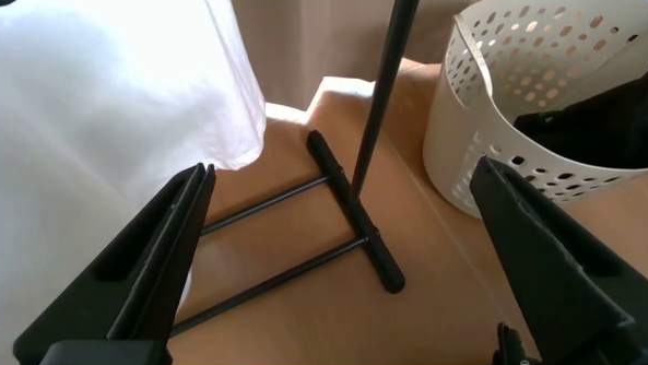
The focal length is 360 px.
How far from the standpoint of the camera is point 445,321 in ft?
2.285

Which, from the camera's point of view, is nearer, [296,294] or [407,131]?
[296,294]

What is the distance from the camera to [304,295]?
71.4cm

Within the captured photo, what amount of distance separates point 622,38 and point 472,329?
629 mm

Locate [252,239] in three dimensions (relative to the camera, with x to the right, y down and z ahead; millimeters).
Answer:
(-154, 124, 765)

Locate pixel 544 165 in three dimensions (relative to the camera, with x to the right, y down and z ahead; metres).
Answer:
(0.329, -0.025, 0.537)

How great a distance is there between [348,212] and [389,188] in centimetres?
12.2

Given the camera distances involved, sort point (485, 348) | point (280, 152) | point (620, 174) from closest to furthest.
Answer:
point (620, 174), point (485, 348), point (280, 152)

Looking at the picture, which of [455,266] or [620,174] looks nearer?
[620,174]

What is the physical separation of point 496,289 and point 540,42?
529mm

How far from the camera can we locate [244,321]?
2.253 ft

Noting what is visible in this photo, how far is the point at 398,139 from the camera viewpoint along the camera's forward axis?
2.978ft

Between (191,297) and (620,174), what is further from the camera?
(191,297)

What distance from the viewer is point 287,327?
683 mm

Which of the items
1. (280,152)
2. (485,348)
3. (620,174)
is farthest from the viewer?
(280,152)

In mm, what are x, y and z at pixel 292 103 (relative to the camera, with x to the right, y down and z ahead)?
(-77, -190, 858)

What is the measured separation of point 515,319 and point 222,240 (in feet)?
2.025

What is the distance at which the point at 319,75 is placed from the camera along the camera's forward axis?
0.843m

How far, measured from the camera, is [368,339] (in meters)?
0.678

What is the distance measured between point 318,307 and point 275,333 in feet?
0.314

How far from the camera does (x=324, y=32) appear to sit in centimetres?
74.0

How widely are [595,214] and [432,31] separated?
569 mm

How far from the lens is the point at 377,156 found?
879mm
